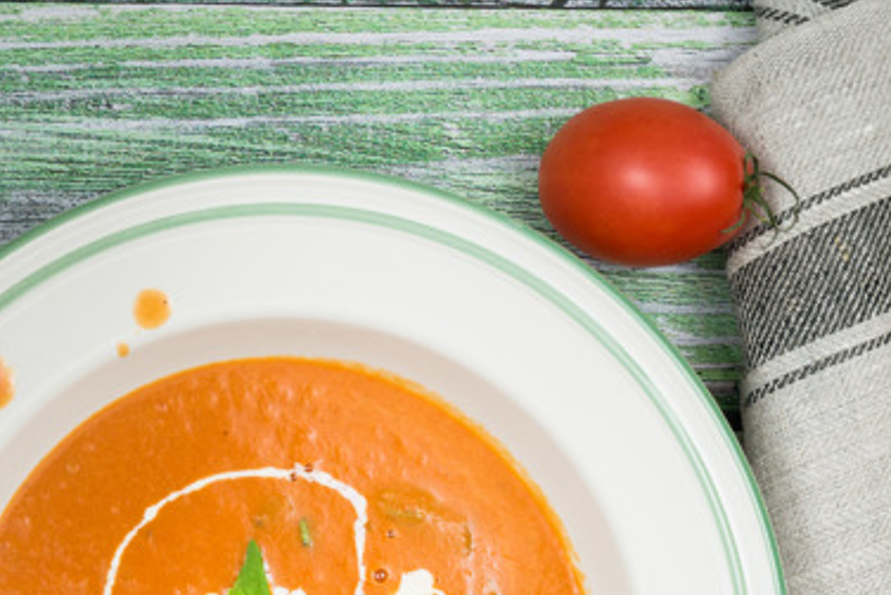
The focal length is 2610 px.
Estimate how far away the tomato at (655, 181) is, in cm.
63.4
